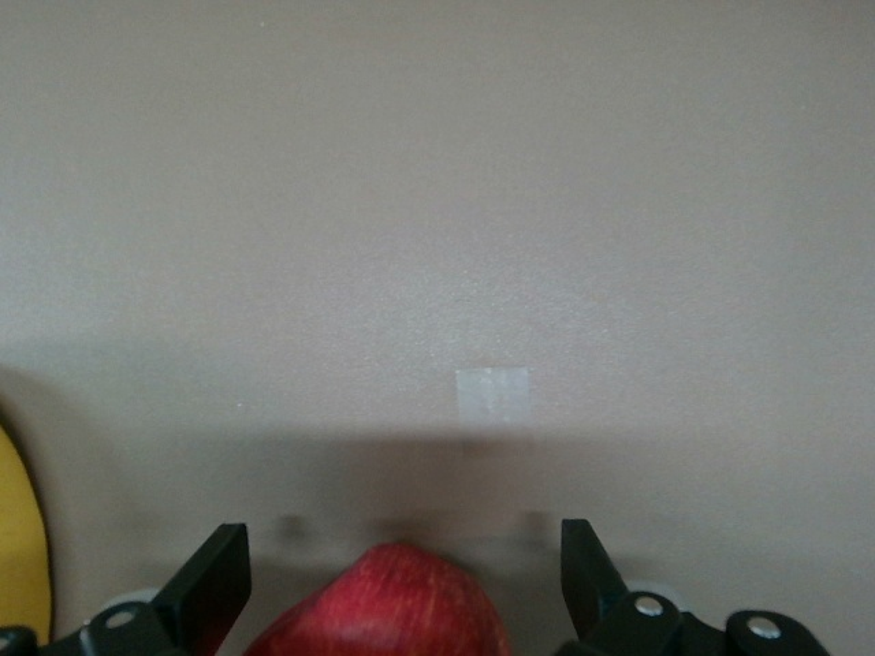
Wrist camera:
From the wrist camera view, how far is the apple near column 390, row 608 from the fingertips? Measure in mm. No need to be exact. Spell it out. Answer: thirty-four millimetres
